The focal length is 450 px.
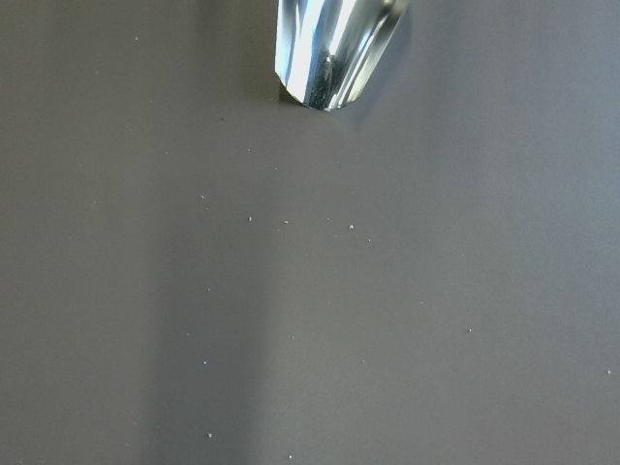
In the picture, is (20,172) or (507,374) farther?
(20,172)

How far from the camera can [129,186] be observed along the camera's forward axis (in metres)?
0.365

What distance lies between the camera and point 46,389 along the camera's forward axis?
368mm

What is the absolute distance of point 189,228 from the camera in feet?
1.188

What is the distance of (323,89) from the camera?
0.342m

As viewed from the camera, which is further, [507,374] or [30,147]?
[30,147]

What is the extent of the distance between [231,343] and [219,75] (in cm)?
21.6

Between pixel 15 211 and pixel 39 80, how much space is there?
4.35 inches

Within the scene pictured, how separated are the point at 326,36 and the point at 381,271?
184mm

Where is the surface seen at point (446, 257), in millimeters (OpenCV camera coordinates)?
(105, 20, 350)

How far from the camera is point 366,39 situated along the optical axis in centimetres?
32.9

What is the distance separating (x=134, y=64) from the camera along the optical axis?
14.40 inches

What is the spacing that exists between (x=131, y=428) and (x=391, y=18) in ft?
1.239

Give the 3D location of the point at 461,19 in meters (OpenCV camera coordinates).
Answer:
(0.118, -0.165, 0.350)

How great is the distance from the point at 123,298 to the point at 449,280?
0.860 ft

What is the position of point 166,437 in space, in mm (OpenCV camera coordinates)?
(-117, 167, 362)

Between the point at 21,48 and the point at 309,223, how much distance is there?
281 millimetres

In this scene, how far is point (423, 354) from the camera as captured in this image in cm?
35.1

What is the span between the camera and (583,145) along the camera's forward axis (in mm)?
344

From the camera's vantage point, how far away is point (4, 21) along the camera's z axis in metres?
0.373
